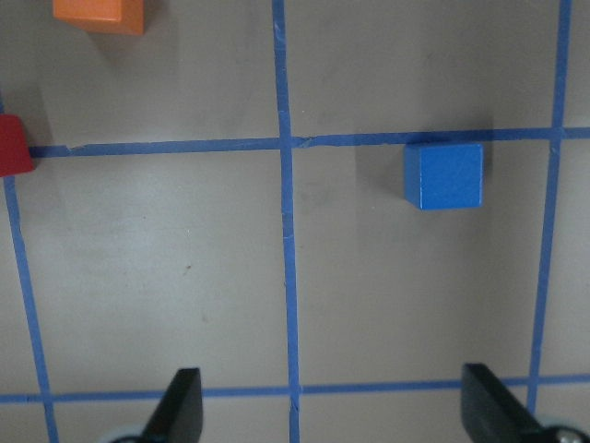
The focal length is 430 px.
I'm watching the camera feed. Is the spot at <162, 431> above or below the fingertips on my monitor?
below
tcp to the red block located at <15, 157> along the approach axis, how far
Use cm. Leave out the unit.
20.1
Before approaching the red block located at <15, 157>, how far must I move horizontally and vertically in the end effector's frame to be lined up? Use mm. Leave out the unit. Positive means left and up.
+244, +89
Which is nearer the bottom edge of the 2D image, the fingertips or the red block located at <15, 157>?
the fingertips
